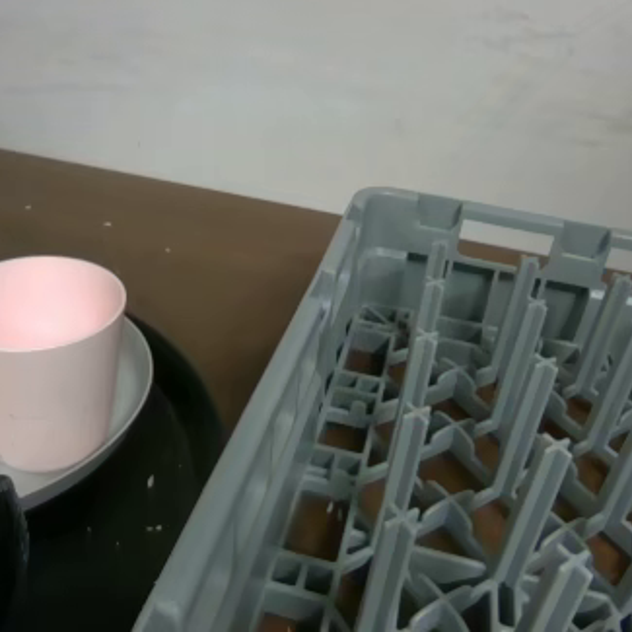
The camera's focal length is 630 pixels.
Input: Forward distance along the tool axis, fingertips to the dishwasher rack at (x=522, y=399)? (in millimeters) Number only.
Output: 170
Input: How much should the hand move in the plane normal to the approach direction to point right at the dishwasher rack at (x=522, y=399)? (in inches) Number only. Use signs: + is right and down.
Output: (3.6, 3.9)
